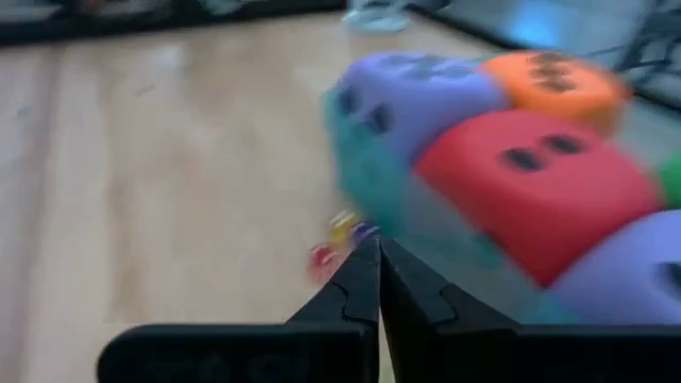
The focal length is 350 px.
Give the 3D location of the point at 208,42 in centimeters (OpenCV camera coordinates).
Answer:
(-19.7, -22.4, 49.9)

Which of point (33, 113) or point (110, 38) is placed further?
point (110, 38)

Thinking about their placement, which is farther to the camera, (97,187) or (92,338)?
(97,187)

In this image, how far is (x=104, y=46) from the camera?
0.473 metres

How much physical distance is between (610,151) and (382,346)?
0.135m

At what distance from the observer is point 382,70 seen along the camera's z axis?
0.647 feet

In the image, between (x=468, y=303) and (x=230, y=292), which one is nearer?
(x=468, y=303)

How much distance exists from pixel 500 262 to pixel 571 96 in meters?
0.126

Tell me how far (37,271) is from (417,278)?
225 millimetres

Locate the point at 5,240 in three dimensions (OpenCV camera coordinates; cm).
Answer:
(-20.7, 2.8, 20.9)

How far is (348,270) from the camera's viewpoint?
0.260ft

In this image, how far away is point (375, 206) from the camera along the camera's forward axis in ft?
0.715

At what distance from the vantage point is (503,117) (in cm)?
16.8

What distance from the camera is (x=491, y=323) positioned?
5.6 cm

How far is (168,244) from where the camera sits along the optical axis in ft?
0.694

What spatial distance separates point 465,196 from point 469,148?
0.023 metres

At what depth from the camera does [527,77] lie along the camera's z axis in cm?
21.0
